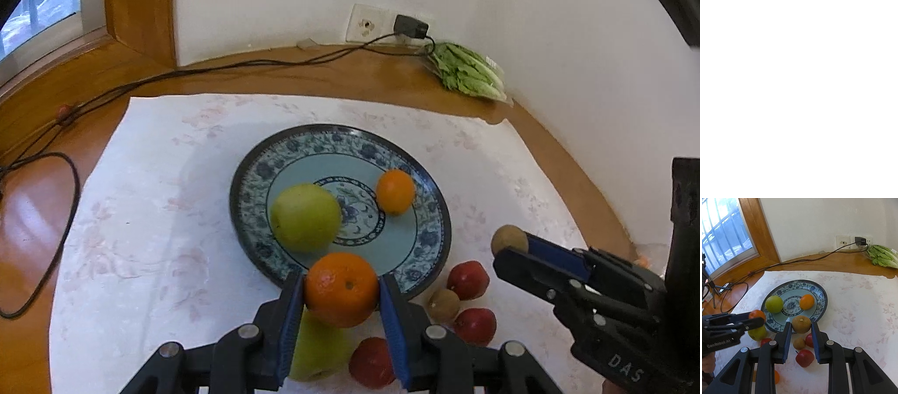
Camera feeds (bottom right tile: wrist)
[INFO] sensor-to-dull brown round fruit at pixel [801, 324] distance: 11.3 centimeters
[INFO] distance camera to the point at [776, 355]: 6.6 centimeters
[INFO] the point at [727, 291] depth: 43.8 centimeters
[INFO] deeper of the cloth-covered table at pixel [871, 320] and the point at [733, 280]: the point at [733, 280]
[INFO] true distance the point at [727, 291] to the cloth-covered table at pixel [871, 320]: 64.5 centimeters
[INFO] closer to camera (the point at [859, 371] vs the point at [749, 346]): the point at [859, 371]
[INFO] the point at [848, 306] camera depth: 20.7 centimeters
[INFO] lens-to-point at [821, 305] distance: 21.6 centimeters
